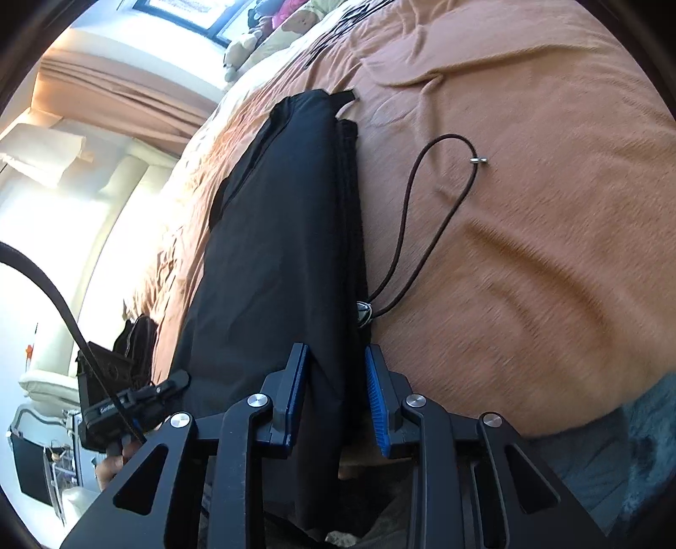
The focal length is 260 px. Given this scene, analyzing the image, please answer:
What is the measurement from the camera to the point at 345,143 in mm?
185

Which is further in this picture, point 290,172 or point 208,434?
point 290,172

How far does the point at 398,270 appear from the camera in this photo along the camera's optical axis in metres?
0.15

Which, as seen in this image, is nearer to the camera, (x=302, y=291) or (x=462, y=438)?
(x=462, y=438)

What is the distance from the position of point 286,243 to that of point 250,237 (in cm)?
4.7

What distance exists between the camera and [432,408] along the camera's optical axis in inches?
2.88

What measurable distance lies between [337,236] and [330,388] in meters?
0.08

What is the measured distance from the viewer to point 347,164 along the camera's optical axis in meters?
0.18

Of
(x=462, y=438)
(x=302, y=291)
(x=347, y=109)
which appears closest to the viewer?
(x=462, y=438)

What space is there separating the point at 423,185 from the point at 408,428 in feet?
0.46

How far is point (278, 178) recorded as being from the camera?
0.18 metres

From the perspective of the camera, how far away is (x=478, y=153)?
132 millimetres

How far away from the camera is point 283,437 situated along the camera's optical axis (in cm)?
6.7

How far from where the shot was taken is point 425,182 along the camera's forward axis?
15.4 centimetres

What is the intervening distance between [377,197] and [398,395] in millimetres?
131

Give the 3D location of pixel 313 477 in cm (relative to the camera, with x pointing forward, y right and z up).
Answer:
(9.6, -1.0, -8.7)

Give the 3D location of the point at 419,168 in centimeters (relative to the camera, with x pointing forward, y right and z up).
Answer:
(15.8, 5.6, 7.7)
